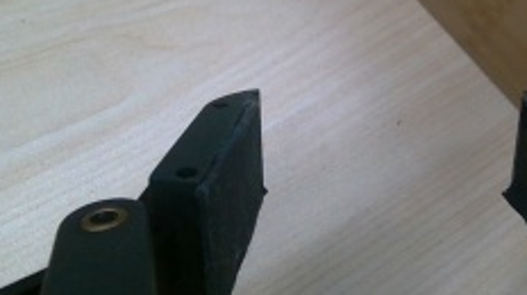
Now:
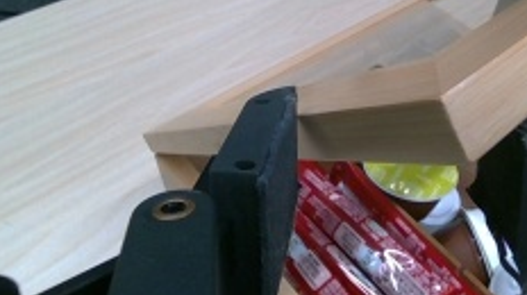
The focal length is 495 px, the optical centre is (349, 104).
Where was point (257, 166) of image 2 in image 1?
on the gripper
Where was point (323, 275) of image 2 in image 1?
out of view
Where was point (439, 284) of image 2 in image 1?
out of view
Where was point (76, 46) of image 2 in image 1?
out of view
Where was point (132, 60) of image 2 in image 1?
out of view
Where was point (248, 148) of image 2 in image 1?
on the gripper
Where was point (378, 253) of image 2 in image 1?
out of view
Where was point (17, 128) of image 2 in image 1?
out of view
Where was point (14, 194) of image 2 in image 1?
out of view
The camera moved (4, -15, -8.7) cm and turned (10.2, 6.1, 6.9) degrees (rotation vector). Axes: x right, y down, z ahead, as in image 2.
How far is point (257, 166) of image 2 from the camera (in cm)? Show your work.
In image 1: it moves with the camera, so can't triangulate
Estimated depth ≈ 7.5 cm
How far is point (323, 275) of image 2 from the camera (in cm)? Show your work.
In image 1: out of view, so can't triangulate
Estimated depth ≈ 22.7 cm
